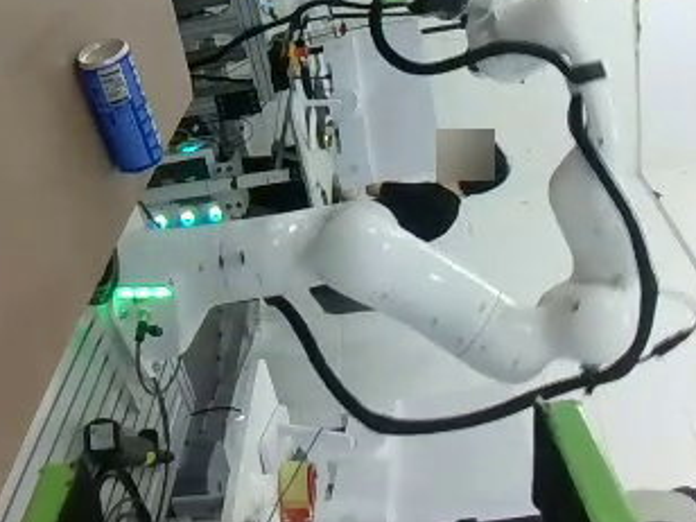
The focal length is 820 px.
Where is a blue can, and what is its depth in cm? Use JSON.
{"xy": [111, 80], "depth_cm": 73.5}
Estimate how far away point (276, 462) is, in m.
1.367
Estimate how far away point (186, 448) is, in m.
1.245
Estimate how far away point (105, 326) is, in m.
0.990
